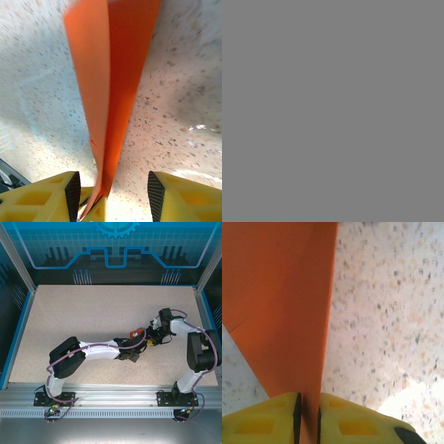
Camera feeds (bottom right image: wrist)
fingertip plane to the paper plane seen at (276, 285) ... 0.036 m
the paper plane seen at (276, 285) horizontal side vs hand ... Left
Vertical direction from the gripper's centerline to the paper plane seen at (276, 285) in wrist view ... Up
